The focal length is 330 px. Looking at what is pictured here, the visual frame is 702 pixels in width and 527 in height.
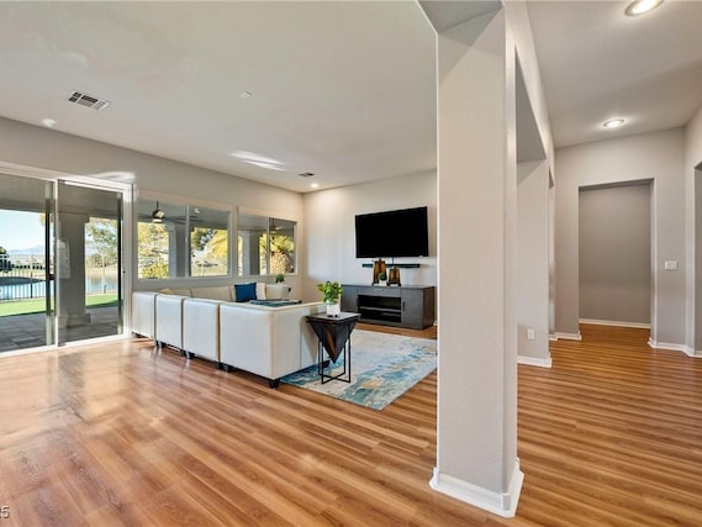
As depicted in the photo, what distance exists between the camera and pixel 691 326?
14.2 ft

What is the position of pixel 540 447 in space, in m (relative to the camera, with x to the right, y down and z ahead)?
(1.19, 1.16, 2.14)

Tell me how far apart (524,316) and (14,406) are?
16.3ft

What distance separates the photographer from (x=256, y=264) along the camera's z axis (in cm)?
706

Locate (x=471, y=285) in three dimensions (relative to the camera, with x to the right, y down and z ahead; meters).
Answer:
(0.58, 0.11, 1.63)

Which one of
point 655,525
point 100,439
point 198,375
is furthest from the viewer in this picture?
point 198,375

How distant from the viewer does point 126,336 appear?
487 centimetres

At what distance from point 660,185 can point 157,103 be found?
21.1ft

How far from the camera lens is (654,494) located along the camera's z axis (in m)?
1.73

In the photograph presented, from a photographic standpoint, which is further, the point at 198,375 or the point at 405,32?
the point at 198,375

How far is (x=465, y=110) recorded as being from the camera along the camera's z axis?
5.36 ft

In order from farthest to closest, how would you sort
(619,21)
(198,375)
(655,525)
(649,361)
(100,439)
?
(649,361) > (198,375) > (619,21) > (100,439) > (655,525)

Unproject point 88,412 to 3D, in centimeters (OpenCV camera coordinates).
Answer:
(-205, 116, 245)

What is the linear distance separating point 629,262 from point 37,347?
9393mm

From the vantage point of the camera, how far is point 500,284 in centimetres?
155

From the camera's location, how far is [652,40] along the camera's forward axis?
110 inches

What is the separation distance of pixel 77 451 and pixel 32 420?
0.75 meters

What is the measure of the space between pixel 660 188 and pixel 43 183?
826 cm

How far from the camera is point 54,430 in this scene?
2.19 metres

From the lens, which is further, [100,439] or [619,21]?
[619,21]

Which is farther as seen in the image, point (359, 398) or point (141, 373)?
point (141, 373)

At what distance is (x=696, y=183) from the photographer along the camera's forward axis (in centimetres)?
420

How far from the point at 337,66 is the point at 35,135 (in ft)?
13.4
